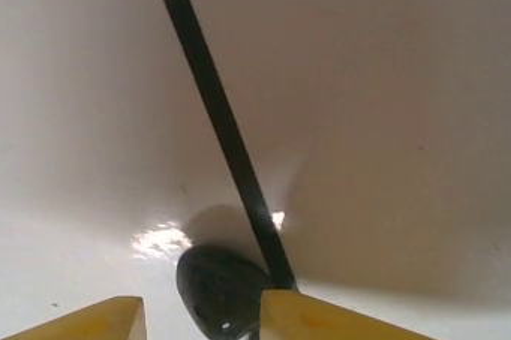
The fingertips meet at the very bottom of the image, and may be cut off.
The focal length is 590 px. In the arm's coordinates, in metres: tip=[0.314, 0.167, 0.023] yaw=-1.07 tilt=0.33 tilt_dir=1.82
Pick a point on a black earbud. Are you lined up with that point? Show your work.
Black earbud: pixel (221, 294)
Where the gripper would land: (210, 306)
Offset right in the image ≈ 0.001 m
Offset up in the image ≈ 0.002 m
Image right, in the arm's axes = (cos(yaw), sin(yaw)) = (cos(-1.07), sin(-1.07)) = (0.480, -0.877)
Image up, in the arm's axes = (-sin(yaw), cos(yaw)) = (0.877, 0.480)
Move = offset right × image right + offset up × image up = 0.001 × (0.480, -0.877) + 0.002 × (0.877, 0.480) = (0.002, 0.000) m
Target = tip + move = (0.314, 0.167) + (0.002, 0.000) = (0.316, 0.167) m
Length of the move = √(0.002² + 0.000²) = 0.002 m
Lined up (within 0.02 m)? 0.002 < 0.02, so yes
